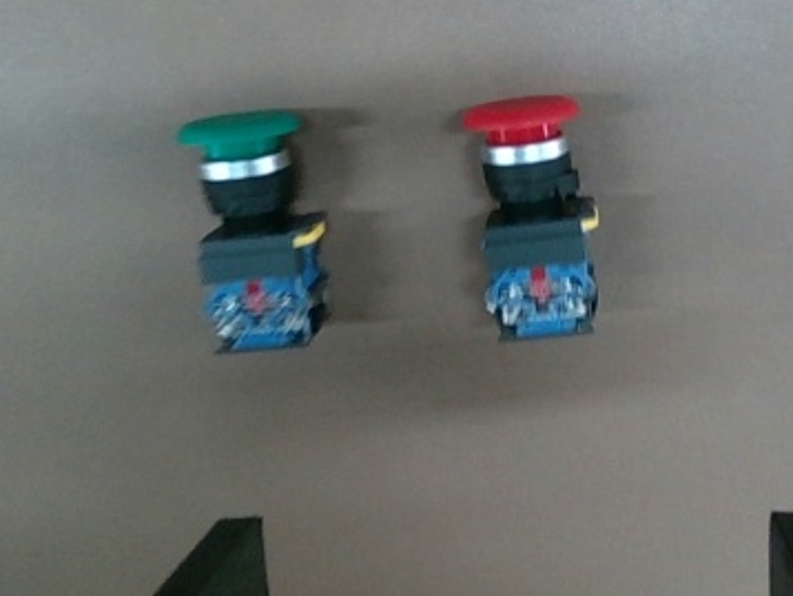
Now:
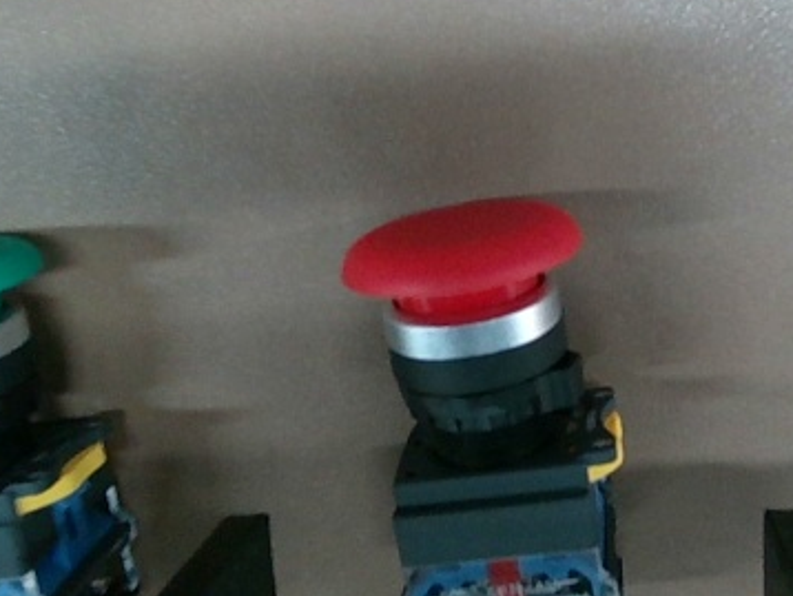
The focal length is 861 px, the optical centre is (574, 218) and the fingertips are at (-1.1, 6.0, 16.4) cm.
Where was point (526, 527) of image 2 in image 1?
[549, 251]
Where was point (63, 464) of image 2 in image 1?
[310, 226]
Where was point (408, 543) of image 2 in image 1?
[490, 260]
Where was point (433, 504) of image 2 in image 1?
[503, 240]
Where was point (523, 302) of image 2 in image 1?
[551, 138]
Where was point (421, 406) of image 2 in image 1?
[498, 190]
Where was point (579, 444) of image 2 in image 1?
[577, 212]
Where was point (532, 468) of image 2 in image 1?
[553, 221]
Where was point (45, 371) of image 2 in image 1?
[294, 183]
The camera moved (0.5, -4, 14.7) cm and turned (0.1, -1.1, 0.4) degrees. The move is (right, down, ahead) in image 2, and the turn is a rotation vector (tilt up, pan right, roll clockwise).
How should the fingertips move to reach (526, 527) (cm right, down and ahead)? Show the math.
In image 1: (549, 251)
Lens distortion: small
Without the rotation = (549, 251) rotated by (-0.1, 1.1, -0.4) degrees = (566, 253)
Shift in y = 253 − 527 = -274 px
Pixels from centre = 253 − 218 = 35 px
Depth = (focal length × move down − pixels from centre × move ahead) / shift = (861 × (-4) − 35 × 14.7) / (-274) = (-3444 − 514.5) / (-274) = -3958.5 / (-274) = 14.4 cm
Right of the camera = (x − centre x) × depth / focal length = (526 − 574) × 14.4 / 861 = -0.8 cm
Down from the camera = (y − centre y) × depth / focal length = (527 − 218) × 14.4 / 861 = 5.2 cm
From the fingertips = (right, down, depth) − fingertips = (-0.8, 5.2, 14.4) − (-1.1, 6.0, 16.4) = (0.3, -0.8, -2.0) cm
Would closing now pinch that exact spot? yes
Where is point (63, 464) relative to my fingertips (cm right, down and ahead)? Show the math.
In image 1: (310, 226)
Lens distortion: small
Without the rotation = (310, 226) rotated by (-0.1, 1.1, -0.4) degrees = (328, 229)
Shift in x = 328 − 63 = 265 px
Pixels from centre = 328 − 574 = -246 px
Depth = (focal length × move right − pixels from centre × move ahead) / shift = (861 × 0.5 − (-246) × 14.7) / 265 = (430.5 − (-3616.2)) / 265 = 4046.7 / 265 = 15.3 cm
Right of the camera = (x − centre x) × depth / focal length = (63 − 574) × 15.3 / 861 = -9.1 cm
Down from the camera = (y − centre y) × depth / focal length = (464 − 218) × 15.3 / 861 = 4.4 cm
From the fingertips = (right, down, depth) − fingertips = (-9.1, 4.4, 15.3) − (-1.1, 6.0, 16.4) = (-8.0, -1.6, -1.1) cm
Would closing now pinch that exact spot? no
